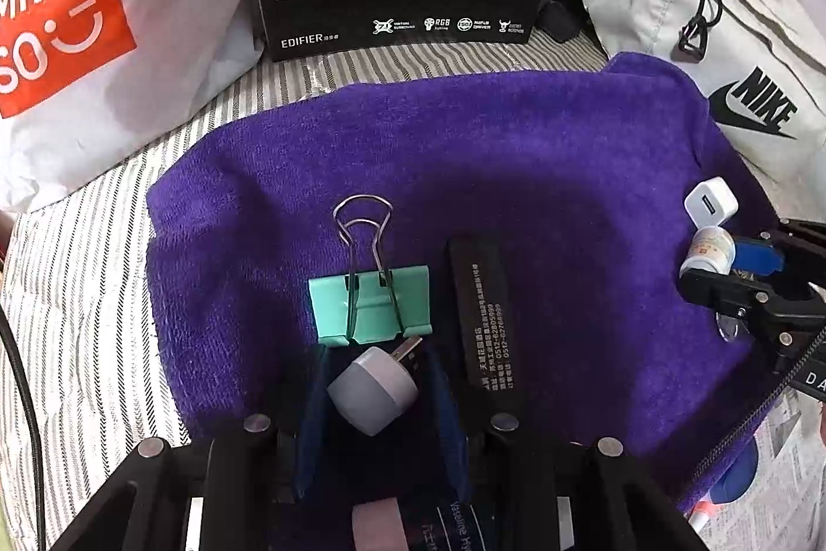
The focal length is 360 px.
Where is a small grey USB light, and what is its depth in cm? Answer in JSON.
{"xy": [370, 393], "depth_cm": 10.3}
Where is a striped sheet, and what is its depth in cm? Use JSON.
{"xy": [93, 267], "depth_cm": 14.9}
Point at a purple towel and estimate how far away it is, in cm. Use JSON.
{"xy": [501, 162], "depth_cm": 16.8}
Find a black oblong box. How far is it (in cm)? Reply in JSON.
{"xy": [481, 314], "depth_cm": 12.4}
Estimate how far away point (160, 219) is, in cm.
11.6
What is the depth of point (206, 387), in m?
0.09
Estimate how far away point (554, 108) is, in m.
0.17
